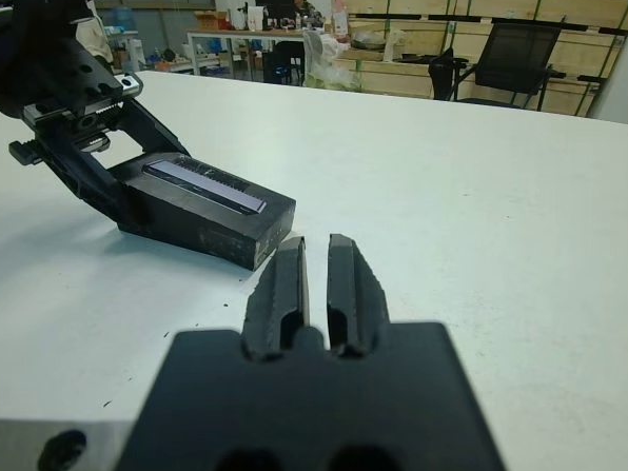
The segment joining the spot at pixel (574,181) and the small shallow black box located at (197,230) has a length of 34.8 centimetres.
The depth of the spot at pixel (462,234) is 22.6 centimetres.
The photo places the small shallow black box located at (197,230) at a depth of 19.4 centimetres.
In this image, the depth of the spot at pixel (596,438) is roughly 10.8 centimetres.
